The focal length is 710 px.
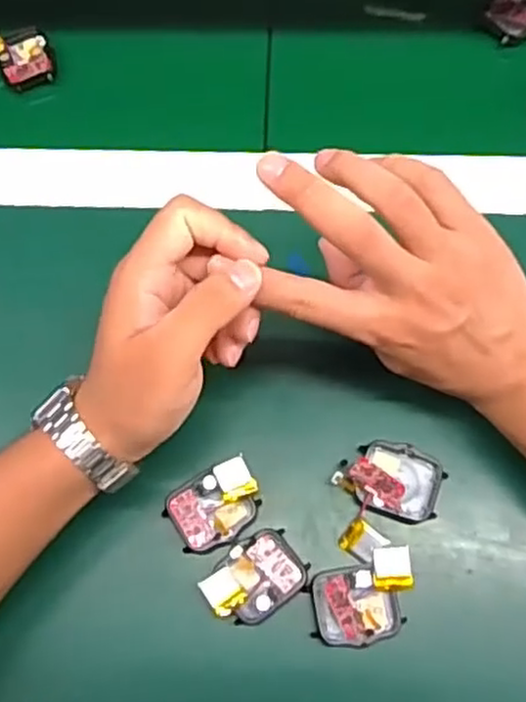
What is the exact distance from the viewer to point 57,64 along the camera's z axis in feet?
1.575

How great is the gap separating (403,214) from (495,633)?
222 mm

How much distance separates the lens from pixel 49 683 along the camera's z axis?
36.8cm

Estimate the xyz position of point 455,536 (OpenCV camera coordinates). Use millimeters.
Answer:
(104, 100, 382)

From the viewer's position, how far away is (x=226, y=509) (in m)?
0.384

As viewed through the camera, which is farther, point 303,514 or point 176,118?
point 176,118

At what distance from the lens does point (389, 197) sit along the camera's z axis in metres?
0.309

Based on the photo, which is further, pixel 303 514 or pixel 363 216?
pixel 303 514

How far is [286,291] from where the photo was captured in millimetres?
320

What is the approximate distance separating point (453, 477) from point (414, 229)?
0.155m

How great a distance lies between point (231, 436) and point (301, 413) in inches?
1.71

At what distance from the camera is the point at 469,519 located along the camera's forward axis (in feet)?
1.267

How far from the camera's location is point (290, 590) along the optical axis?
0.367m

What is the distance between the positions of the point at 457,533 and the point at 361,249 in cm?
17.4

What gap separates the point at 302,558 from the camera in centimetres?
37.8

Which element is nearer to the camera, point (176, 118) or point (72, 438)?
point (72, 438)

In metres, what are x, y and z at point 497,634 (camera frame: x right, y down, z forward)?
(0.122, 0.148, 0.367)

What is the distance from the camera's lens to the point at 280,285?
320 millimetres

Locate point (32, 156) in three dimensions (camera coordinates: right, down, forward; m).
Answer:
(-0.179, -0.151, 0.550)

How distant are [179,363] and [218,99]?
286mm

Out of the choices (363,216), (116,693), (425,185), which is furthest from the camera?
(116,693)

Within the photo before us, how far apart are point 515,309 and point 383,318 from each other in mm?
72

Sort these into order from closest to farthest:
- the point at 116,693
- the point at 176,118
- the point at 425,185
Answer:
the point at 425,185, the point at 116,693, the point at 176,118
